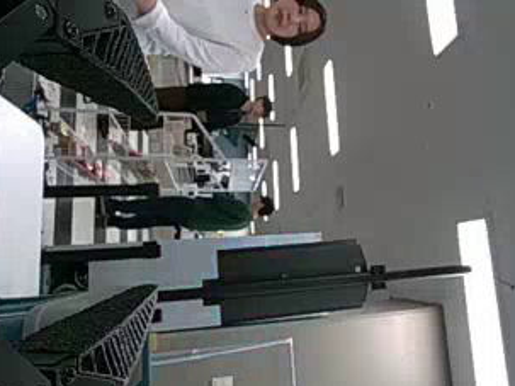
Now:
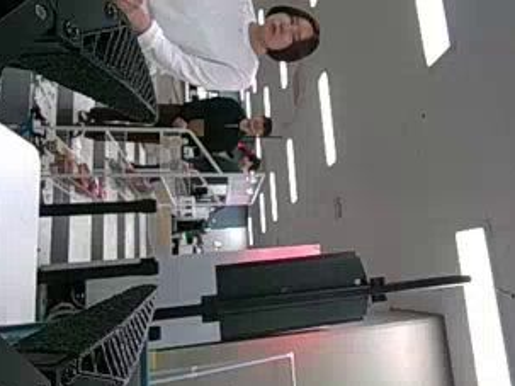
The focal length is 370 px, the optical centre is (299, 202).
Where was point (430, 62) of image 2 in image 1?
[437, 50]
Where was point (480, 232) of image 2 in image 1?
[481, 223]
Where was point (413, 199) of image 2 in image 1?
[416, 189]
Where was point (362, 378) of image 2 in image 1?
[360, 364]
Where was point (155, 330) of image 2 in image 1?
[157, 313]
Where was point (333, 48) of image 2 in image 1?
[340, 35]
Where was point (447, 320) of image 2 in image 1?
[446, 310]
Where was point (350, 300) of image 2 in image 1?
[350, 287]
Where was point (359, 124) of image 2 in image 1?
[363, 113]
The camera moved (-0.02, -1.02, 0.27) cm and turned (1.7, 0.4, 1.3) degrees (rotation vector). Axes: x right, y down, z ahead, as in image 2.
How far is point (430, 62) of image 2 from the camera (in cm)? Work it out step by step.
Match in image 1: (437, 50)
Lens distortion: small
Without the rotation = (437, 50) rotated by (-1.7, -0.4, -1.3) degrees = (429, 60)
Shift in y = 60 − 62 = -2 px, too small to triangulate
Depth by eye ≈ 259.1 cm
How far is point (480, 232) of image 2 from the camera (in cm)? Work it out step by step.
Match in image 1: (481, 223)
Lens distortion: small
Without the rotation = (481, 223) rotated by (-1.7, -0.4, -1.3) degrees = (479, 230)
Shift in y = 230 − 232 = -2 px, too small to triangulate
Depth by eye ≈ 214.0 cm
